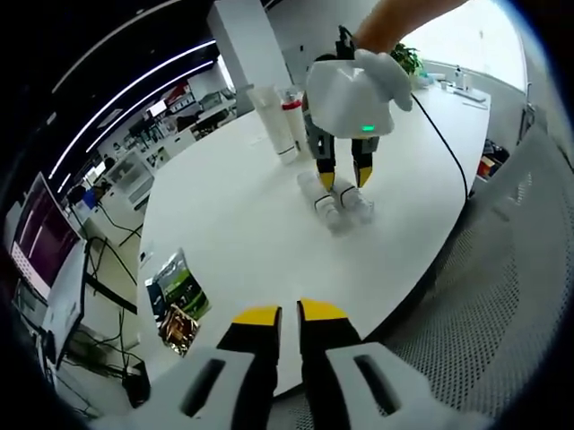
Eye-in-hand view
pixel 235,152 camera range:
57.8 cm.
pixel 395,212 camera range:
24.3 cm.
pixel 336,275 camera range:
21.0 cm.
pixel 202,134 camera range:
226.6 cm.
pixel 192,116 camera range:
191.6 cm.
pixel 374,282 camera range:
18.9 cm.
